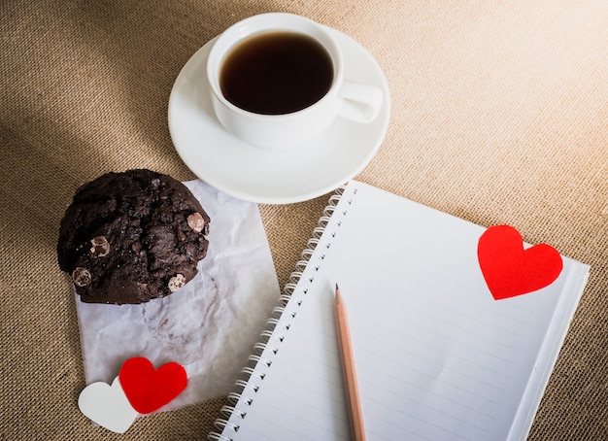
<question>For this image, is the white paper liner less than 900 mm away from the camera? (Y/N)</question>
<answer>Y</answer>
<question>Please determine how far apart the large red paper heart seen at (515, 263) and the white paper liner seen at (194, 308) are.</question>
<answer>214 mm</answer>
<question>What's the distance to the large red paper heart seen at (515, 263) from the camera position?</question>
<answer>534 mm</answer>
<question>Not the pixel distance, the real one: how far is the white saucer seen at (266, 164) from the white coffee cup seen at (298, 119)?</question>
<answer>50 mm</answer>
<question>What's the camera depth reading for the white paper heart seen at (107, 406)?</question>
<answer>512 mm</answer>
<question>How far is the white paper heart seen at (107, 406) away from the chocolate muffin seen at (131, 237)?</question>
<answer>110 mm</answer>
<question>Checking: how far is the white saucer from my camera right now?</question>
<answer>544 mm</answer>
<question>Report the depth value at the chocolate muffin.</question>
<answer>496 mm</answer>
